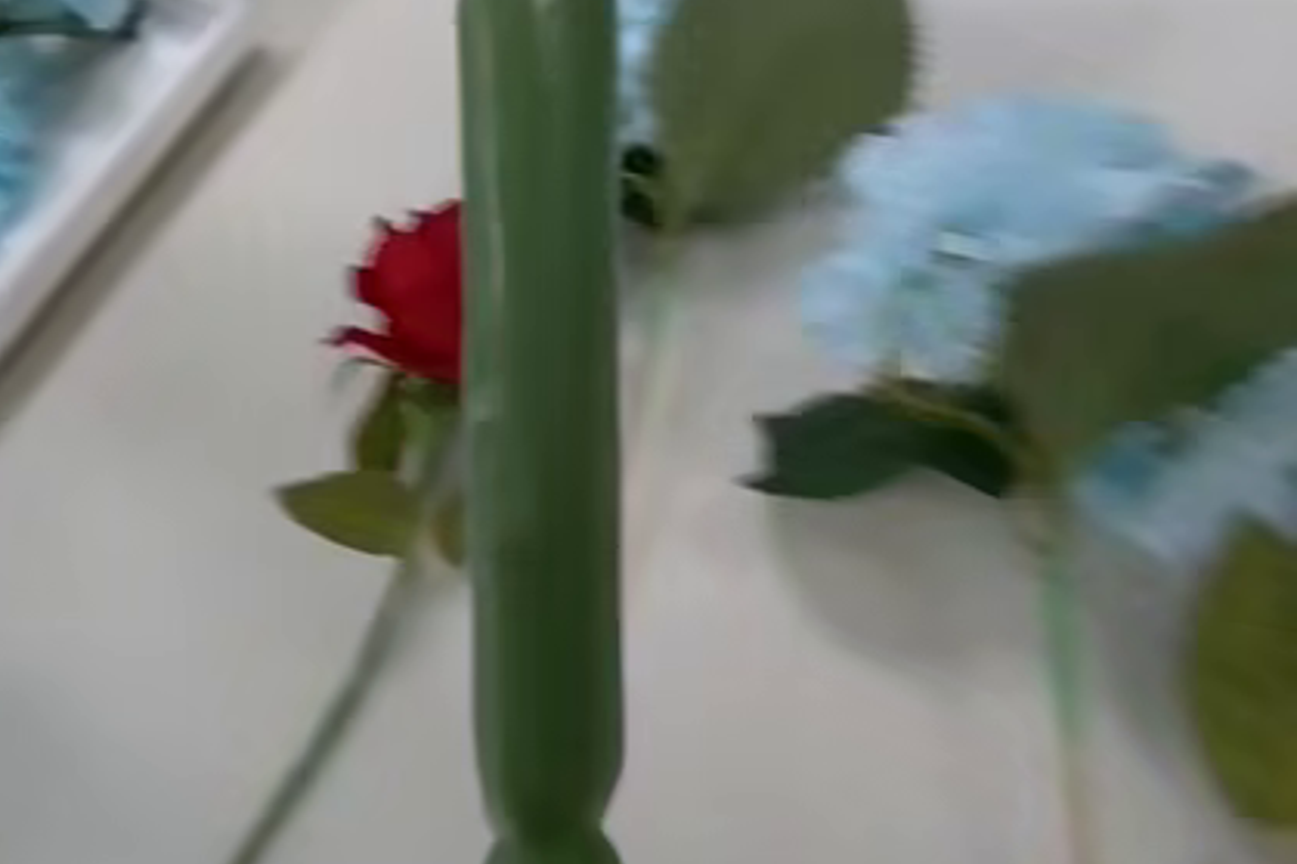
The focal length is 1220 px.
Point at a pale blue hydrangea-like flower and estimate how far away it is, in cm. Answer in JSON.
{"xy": [933, 230], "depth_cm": 28.0}
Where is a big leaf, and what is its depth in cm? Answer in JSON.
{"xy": [1242, 651], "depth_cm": 29.0}
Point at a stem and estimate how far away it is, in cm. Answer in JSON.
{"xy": [1063, 624], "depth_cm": 34.0}
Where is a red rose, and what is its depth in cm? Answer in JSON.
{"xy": [416, 286], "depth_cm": 44.2}
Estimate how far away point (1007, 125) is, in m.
0.28
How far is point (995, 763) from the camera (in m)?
0.33
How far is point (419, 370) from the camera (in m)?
0.45
